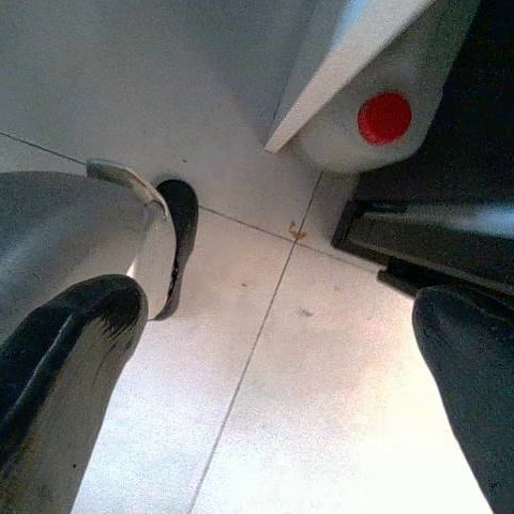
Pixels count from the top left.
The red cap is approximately 5.1 cm in width.
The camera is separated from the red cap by 40.2 cm.
